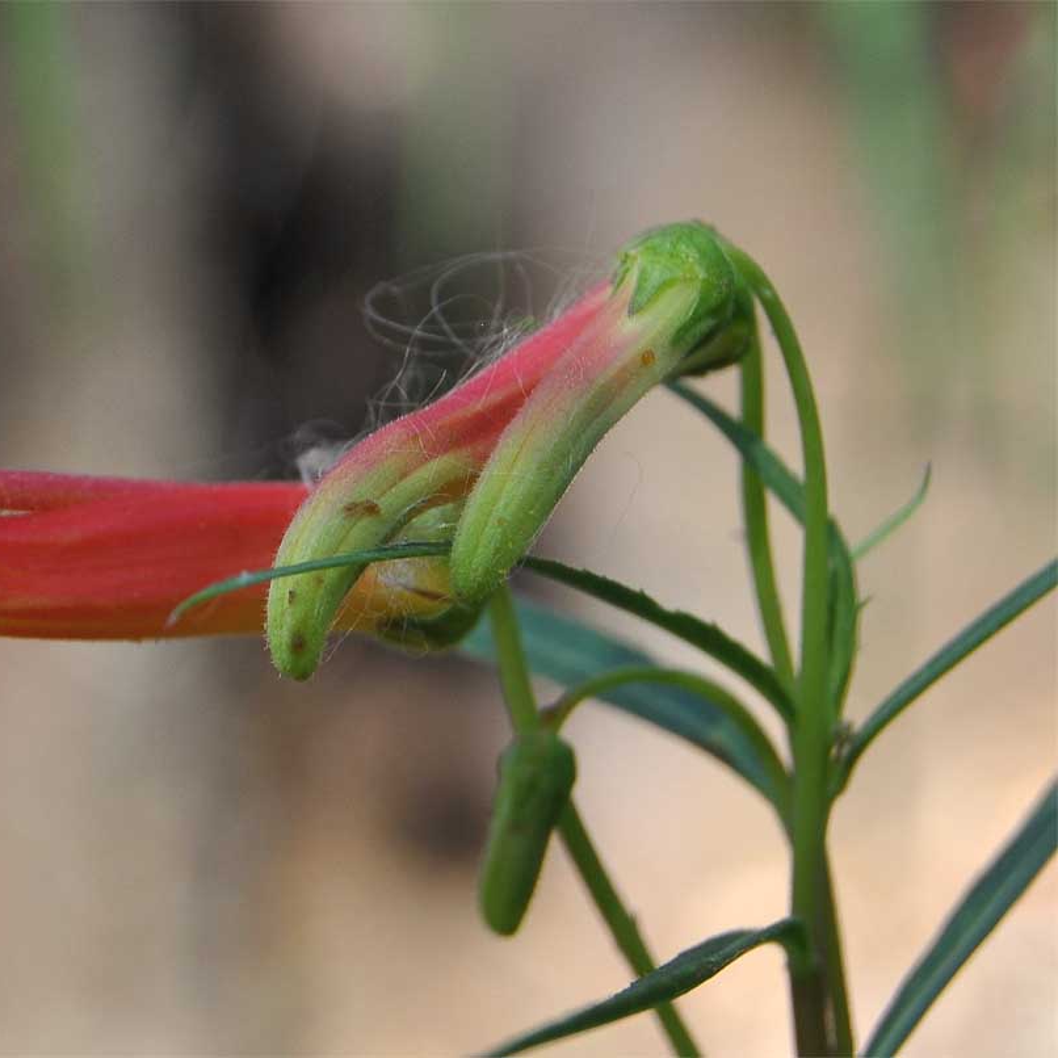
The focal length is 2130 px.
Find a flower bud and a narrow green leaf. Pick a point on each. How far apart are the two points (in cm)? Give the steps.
Flower bud: at (601, 391), depth ≈ 8.3 cm
Narrow green leaf: at (797, 509), depth ≈ 9.9 cm
Difference in the image plane ≈ 1.2 cm
Depth difference = 9.9 - 8.3 = 1.6 cm
Total distance = sqrt(difference in the image plane^2 + depth difference^2) = sqrt(1.2^2 + 1.6^2) = 2.0 cm
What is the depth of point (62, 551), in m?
0.089
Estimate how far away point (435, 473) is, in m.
0.082
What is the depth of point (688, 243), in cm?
8.6
